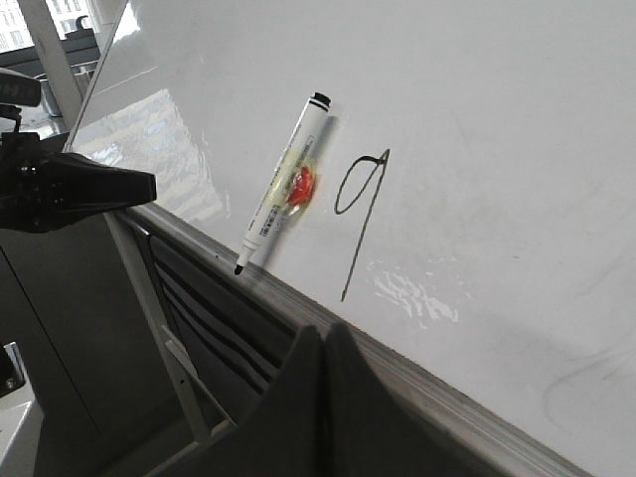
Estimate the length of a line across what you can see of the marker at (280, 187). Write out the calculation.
Real span ≈ 13.1 cm
Endpoints: (244, 265), (324, 96)
Span in pixels = sqrt((324 - 244)^2 + (265 - 96)^2) = 187 px
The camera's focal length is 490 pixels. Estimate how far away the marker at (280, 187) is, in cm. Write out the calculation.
Depth = focal length * real span / span in pixels = 490 * 13.1 / 187 = 34.3 cm
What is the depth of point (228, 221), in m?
0.415
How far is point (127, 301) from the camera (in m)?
1.213
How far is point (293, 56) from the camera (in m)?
0.408
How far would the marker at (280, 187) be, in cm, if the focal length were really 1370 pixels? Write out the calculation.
Depth = focal length * real span / span in pixels = 1370 * 13.1 / 187 = 96.0 cm
